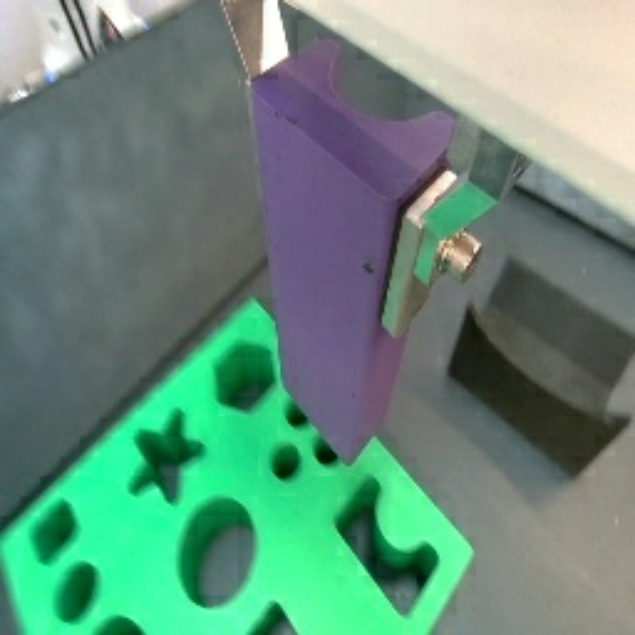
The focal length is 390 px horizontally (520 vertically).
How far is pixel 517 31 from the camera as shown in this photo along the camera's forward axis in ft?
0.203

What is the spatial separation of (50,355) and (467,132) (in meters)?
0.363

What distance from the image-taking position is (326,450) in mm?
307

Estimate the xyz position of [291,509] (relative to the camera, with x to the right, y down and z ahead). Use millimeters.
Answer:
(-13, 97, 265)

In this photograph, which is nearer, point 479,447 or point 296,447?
point 296,447

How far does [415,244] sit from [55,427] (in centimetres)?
34.9

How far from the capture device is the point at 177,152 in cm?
38.8

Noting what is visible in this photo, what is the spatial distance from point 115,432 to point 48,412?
3.26 inches

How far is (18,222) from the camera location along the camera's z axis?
12.69 inches

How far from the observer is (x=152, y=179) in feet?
1.234

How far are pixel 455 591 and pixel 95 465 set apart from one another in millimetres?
275

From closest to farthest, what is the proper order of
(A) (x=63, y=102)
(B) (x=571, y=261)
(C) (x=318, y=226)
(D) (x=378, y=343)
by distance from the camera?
(C) (x=318, y=226)
(D) (x=378, y=343)
(A) (x=63, y=102)
(B) (x=571, y=261)

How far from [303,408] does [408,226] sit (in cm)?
14.4

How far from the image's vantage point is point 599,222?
0.426 m

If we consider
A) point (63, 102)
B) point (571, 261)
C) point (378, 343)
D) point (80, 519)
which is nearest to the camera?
point (378, 343)

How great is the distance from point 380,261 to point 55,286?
0.325 m

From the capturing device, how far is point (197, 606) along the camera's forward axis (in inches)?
9.48

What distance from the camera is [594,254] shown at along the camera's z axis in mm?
422

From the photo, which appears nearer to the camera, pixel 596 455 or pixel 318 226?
pixel 318 226

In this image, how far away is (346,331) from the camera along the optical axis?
0.514 ft

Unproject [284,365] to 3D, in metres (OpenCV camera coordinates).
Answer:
(-0.015, 0.020, 0.225)

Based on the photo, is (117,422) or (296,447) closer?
(296,447)

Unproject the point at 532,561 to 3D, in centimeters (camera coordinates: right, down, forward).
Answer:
(16.6, 13.5, 28.7)
